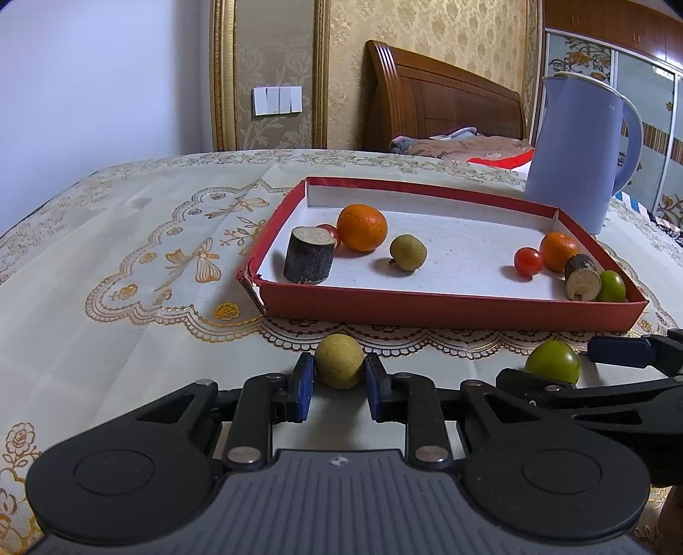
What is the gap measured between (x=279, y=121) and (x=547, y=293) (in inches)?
36.68

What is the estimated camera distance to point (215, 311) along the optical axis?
0.21 m

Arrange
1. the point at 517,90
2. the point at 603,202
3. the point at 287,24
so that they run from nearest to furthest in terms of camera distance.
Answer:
1. the point at 603,202
2. the point at 287,24
3. the point at 517,90

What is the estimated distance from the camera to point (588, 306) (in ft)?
0.57

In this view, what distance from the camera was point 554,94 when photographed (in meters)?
0.32

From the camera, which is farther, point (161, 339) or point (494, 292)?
point (494, 292)

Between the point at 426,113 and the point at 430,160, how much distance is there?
0.85 metres

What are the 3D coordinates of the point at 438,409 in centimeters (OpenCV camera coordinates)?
(2.7, 3.4, 8.0)

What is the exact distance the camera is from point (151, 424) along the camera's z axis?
0.06 meters

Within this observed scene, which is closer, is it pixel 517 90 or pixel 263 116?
pixel 263 116

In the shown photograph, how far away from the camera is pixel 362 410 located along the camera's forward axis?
0.494ft

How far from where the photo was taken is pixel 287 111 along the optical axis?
90.4cm

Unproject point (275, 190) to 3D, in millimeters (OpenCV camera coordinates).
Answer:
(-80, -120, 395)

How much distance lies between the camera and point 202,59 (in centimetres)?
68.7

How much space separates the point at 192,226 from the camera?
315 millimetres

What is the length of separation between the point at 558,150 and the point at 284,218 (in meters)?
0.40

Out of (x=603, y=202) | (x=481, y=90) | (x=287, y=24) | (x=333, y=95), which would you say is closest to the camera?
(x=603, y=202)

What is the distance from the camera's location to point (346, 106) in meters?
1.09

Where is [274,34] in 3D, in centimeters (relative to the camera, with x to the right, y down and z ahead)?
(-19.3, -75.3, 73.7)

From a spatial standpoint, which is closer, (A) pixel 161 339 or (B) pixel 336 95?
(A) pixel 161 339

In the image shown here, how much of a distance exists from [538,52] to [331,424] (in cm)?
339.8

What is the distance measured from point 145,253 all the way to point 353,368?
9.35 inches

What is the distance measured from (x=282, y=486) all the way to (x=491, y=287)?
9.29 inches
